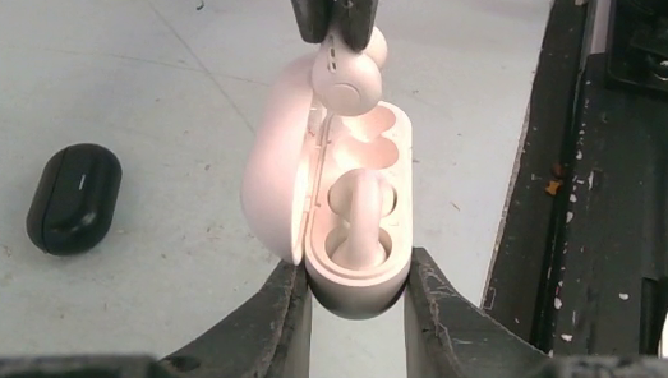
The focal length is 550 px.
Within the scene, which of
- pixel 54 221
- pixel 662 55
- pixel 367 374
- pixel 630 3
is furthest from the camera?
pixel 630 3

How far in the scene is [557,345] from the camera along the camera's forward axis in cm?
24.5

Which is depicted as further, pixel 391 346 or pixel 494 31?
pixel 494 31

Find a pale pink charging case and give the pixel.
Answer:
(353, 203)

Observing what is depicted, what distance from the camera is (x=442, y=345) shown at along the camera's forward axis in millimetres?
81

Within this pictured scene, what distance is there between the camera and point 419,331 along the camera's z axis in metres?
0.094

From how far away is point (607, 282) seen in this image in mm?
262

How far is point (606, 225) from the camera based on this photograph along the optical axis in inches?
11.11

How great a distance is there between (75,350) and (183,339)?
0.159ft

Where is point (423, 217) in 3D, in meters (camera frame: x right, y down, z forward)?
(0.049, 0.016, 0.294)

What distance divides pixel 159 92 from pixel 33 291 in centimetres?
14.6

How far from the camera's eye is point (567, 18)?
411 millimetres

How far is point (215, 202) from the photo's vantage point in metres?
0.307

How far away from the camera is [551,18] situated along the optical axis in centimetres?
40.9

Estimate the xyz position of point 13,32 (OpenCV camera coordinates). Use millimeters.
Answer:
(-230, -113, 410)

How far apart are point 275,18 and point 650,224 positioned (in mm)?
288

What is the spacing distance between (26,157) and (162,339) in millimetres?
153

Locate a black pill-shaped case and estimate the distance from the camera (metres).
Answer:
[75,199], 0.284 metres
